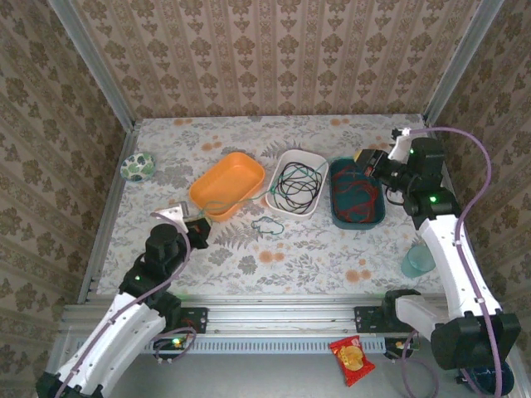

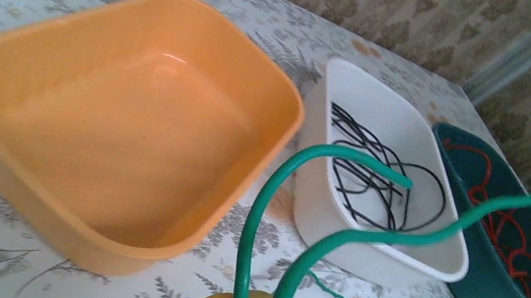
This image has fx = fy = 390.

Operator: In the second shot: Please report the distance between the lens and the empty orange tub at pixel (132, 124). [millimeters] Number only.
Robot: 310
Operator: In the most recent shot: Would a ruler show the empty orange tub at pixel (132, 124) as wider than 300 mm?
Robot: no
